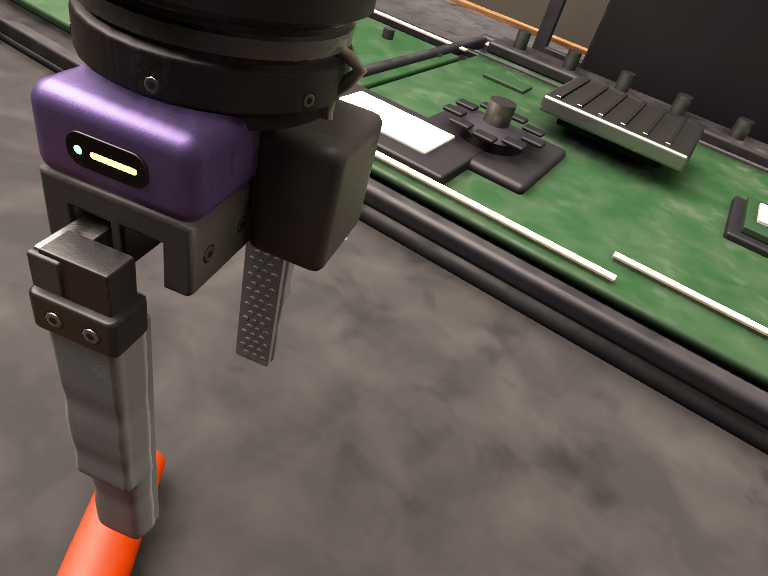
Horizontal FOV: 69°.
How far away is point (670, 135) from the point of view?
22.62 inches

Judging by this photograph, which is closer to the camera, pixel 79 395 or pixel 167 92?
pixel 167 92

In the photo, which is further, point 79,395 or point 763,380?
point 763,380

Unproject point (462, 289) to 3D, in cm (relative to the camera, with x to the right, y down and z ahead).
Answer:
(5.7, 0.1, 40.6)

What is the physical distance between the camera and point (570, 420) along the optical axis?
1.086 feet

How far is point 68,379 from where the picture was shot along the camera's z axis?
13.8cm

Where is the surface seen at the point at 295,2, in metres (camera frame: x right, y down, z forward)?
(-0.016, -0.053, 0.103)

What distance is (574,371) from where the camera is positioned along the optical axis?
36.6 centimetres

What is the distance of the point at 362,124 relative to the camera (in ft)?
0.457

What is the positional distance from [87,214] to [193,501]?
15.9 cm

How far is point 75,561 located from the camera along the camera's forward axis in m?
0.195

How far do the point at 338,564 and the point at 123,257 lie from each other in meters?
0.174

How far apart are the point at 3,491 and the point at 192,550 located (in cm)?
8.1

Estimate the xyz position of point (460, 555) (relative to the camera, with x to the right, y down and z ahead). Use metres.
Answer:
(0.035, 0.121, 0.251)

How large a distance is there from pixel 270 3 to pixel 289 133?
3.1cm

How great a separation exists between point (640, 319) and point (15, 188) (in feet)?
1.465

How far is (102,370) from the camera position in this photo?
13.1 cm

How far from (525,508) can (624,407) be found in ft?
0.375

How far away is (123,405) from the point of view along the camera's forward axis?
0.140m

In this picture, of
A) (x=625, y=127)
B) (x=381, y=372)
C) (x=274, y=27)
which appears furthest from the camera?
(x=625, y=127)

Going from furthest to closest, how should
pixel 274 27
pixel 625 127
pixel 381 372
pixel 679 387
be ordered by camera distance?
pixel 625 127, pixel 679 387, pixel 381 372, pixel 274 27

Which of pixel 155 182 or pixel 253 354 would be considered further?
pixel 253 354

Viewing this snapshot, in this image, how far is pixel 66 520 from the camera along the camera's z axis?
22.4 centimetres
